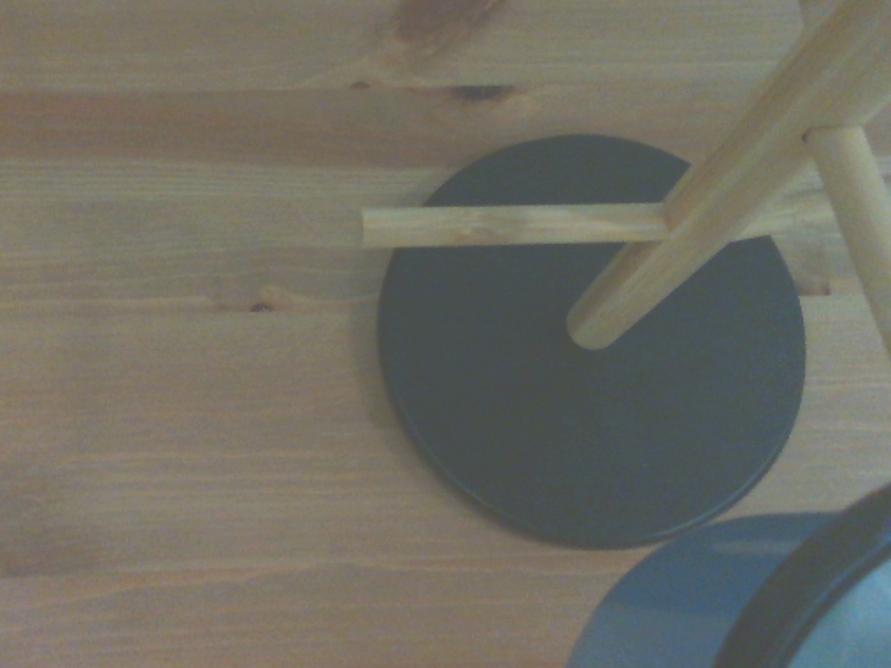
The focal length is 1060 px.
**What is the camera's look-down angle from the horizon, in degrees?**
74

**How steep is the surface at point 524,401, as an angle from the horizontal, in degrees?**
3

